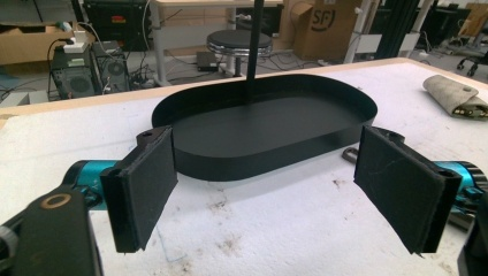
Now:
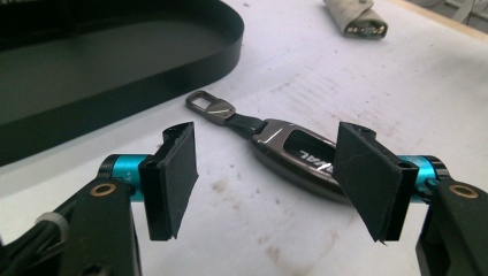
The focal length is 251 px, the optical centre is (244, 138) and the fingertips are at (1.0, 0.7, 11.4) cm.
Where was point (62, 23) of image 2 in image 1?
[244, 95]
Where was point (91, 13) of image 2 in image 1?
[259, 89]
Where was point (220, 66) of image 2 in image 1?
[358, 131]
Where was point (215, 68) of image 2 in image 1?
[356, 132]
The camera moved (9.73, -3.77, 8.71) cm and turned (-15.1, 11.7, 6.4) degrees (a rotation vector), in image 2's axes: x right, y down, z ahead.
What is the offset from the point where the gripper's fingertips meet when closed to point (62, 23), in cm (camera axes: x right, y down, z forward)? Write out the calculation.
Same point in image 1: (244, 95)
Lens distortion: small
With the camera's turn undone = (244, 95) rotated by (15.1, -11.7, -6.4) degrees = (180, 23)
Disparity in x = 180 - 62 = 118 px
Pixels from centre = 180 - 244 = -64 px
Depth = (focal length · move right - pixels from centre · move ahead) / disparity = (251 · 9.73 - (-64) · 8.71) / 118 = (2442.23 - (-557.44)) / 118 = 2999.67 / 118 = 25.4 cm
Right of the camera ≈ -18.6 cm
Down from the camera ≈ -11.8 cm
From the fingertips = (right, down, depth) - fingertips = (-18.6, -11.8, 25.4) - (1.0, 0.7, 11.4) = (-19.6, -12.5, 14.0) cm
Between the fingers? no
